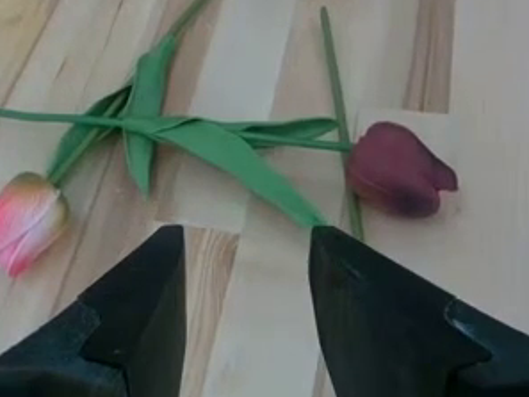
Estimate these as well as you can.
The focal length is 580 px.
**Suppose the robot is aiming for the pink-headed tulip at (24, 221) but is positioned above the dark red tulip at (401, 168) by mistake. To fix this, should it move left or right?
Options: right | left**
left

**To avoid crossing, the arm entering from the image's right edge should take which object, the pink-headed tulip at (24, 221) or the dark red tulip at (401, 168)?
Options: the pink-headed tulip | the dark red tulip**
the dark red tulip

